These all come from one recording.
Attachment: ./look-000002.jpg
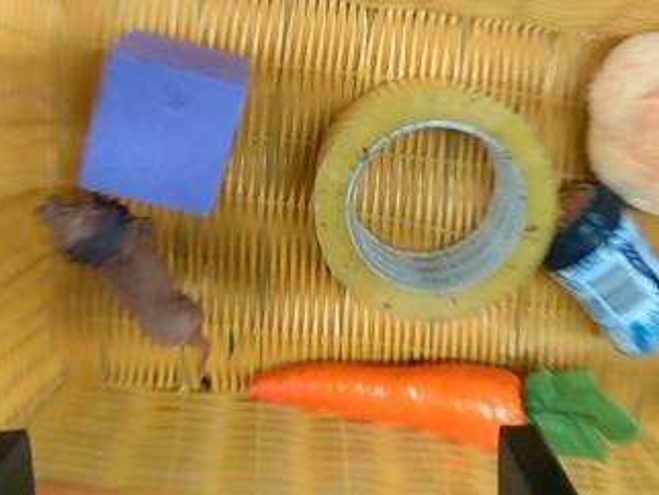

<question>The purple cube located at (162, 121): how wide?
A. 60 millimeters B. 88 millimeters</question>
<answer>A</answer>
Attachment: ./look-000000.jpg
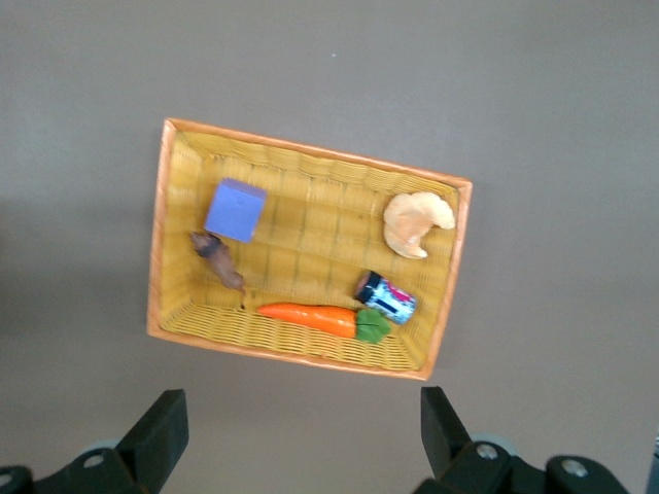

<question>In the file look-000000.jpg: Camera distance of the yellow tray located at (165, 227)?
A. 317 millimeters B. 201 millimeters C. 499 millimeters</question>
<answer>C</answer>
